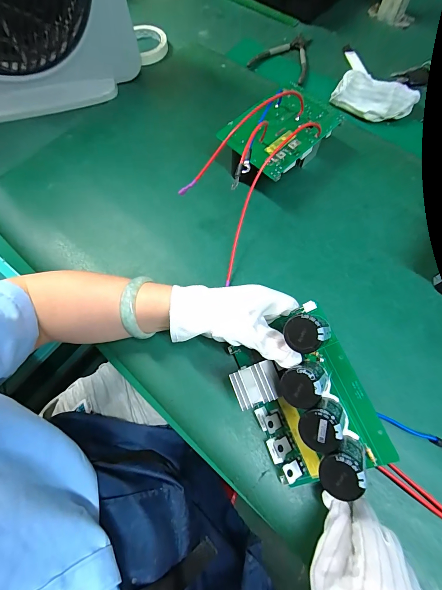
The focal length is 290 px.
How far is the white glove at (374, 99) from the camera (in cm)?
48.2
